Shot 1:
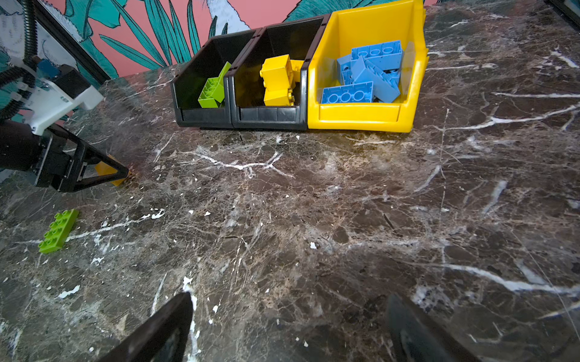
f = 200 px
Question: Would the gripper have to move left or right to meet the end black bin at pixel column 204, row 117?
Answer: Left.

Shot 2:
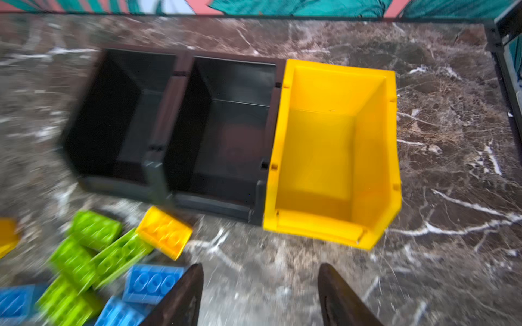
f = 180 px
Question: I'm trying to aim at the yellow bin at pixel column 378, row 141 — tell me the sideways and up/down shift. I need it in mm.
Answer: 131 mm right, 24 mm up.

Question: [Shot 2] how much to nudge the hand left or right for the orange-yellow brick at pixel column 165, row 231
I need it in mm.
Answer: 116 mm left.

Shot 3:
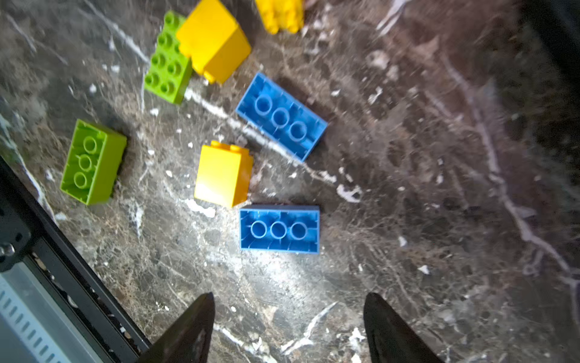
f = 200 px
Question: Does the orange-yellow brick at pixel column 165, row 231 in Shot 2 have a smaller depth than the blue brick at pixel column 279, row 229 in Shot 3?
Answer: No.

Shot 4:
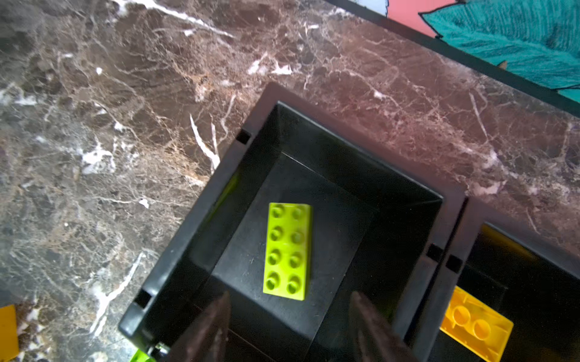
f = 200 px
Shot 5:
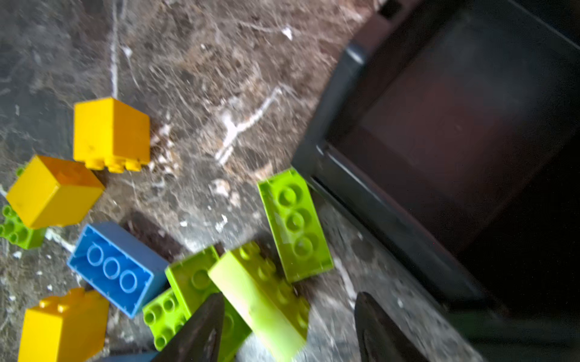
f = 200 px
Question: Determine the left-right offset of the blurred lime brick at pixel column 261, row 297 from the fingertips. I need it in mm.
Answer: 14 mm left.

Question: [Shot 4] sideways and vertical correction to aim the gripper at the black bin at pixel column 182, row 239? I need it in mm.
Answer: 52 mm left, 20 mm up.

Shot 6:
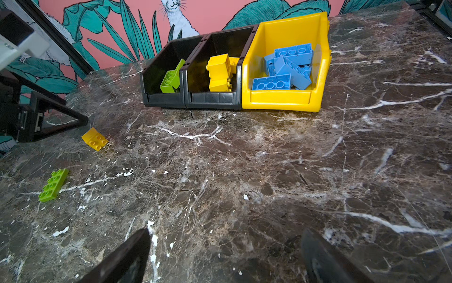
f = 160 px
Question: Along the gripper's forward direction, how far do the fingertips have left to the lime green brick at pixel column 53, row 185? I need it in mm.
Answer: Approximately 199 mm.

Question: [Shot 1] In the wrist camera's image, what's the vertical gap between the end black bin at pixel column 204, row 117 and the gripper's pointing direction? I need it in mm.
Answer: 33 mm up.

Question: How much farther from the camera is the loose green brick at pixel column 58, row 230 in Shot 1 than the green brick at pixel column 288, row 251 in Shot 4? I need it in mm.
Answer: 179 mm.

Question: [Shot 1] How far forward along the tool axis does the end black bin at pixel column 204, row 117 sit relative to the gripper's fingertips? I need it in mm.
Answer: Approximately 284 mm.

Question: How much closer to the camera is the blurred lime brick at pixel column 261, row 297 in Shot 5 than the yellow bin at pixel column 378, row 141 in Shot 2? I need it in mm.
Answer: 81 mm.

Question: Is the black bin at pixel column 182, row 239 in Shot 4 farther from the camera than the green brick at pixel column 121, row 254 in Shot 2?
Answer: No.

